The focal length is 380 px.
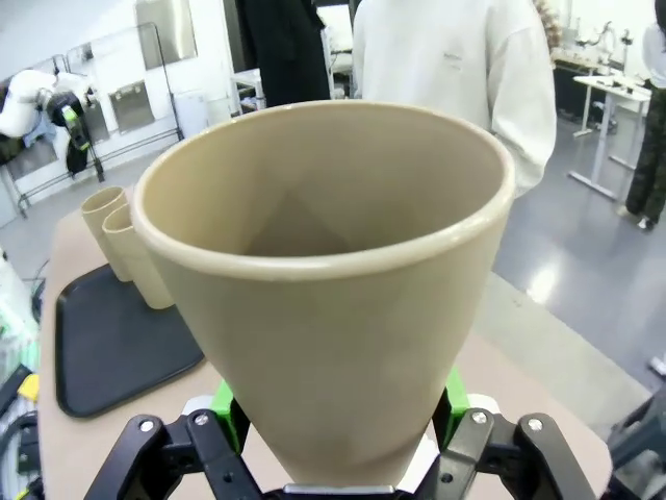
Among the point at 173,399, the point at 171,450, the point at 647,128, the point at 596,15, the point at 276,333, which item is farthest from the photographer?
the point at 596,15

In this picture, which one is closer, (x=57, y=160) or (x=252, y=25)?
(x=252, y=25)

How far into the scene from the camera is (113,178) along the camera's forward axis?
3381 mm

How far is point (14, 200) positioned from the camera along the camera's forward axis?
3032mm

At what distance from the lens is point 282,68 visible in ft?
6.723

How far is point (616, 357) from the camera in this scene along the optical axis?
1.331m

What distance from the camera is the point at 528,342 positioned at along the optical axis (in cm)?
147.0

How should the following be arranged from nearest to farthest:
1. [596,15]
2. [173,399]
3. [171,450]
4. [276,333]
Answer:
[276,333] → [171,450] → [173,399] → [596,15]

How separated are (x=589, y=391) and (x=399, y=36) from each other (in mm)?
1460

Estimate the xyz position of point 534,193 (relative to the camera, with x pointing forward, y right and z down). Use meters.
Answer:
(2.472, 1.466, -0.500)

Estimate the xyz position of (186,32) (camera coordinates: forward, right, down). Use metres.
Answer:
(3.431, -1.641, -2.538)

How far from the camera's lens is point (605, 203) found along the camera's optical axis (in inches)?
90.92

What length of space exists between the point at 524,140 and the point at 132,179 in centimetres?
360.4

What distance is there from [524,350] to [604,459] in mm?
1263

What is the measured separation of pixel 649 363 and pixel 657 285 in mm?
636

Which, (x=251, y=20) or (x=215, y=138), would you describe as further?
(x=251, y=20)

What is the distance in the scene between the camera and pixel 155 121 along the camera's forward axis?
3.719 m

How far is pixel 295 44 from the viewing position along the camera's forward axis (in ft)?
6.416

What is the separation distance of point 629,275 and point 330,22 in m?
2.908

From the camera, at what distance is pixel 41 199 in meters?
3.330

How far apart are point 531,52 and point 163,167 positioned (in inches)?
23.47

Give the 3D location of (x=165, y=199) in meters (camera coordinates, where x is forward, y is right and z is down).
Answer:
(0.081, -0.039, -0.014)
